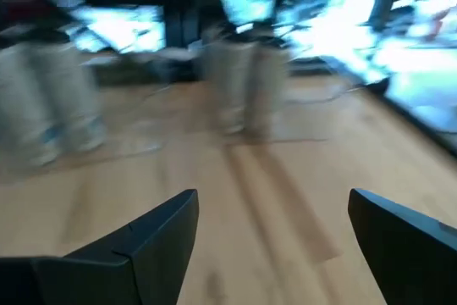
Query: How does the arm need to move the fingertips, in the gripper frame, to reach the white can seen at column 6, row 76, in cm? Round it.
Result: 27 centimeters to the left, 3 centimeters up, 20 centimeters forward.
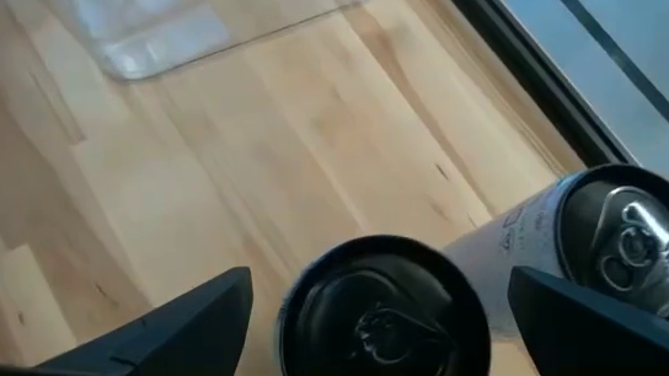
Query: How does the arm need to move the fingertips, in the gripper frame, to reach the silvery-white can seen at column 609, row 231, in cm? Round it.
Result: 7 centimeters to the right, 1 centimeter up, 2 centimeters forward.
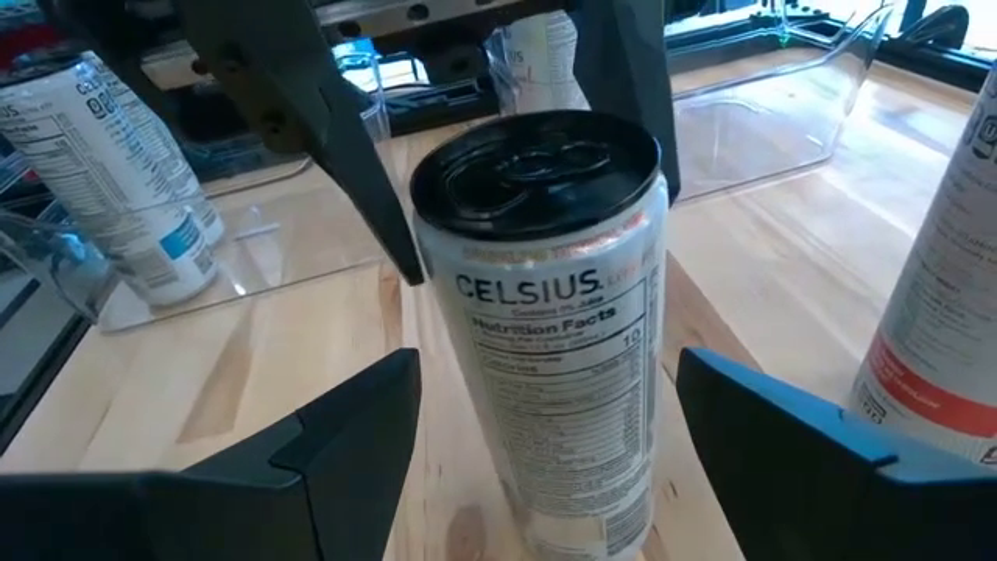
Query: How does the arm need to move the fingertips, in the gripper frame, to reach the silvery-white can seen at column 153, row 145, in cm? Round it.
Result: 26 centimeters to the left, 2 centimeters up, 26 centimeters forward.
